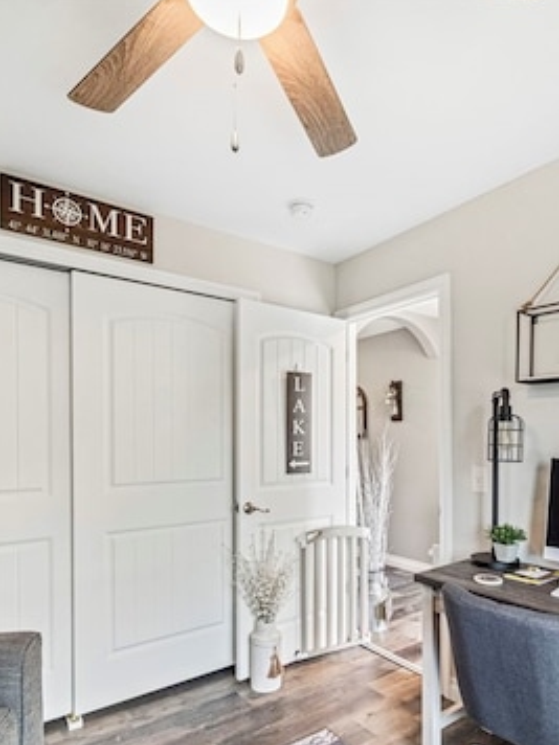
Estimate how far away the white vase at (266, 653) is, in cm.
247.5
